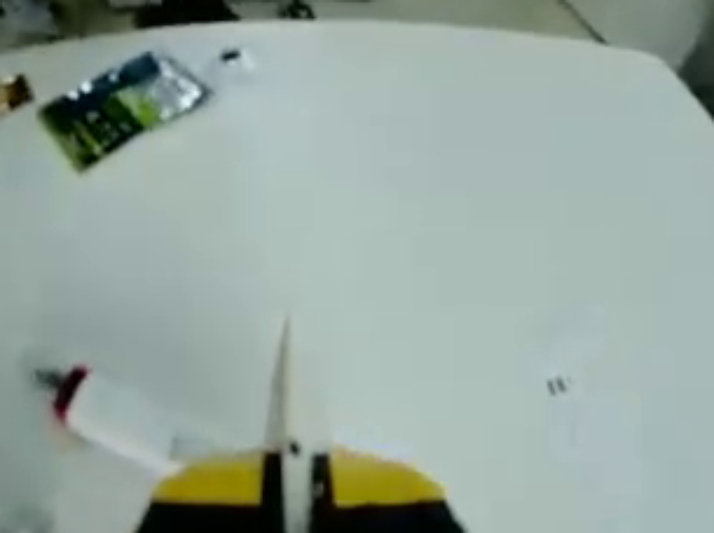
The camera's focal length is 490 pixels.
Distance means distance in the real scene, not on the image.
**Distance between pixel (642, 356) and pixel (153, 295) please**
412mm

**I want the one farther from the camera, pixel (539, 335) or pixel (127, 464).**
Pixel (539, 335)

**How far off is pixel (127, 464) from pixel (438, 356)?**
225mm

